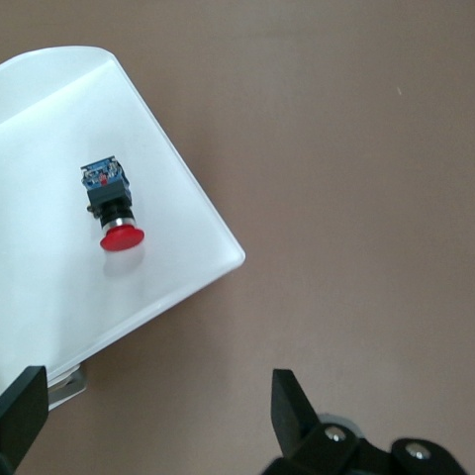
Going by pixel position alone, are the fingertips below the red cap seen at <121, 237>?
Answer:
yes
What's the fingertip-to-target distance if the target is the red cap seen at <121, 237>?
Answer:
roughly 17.5 cm
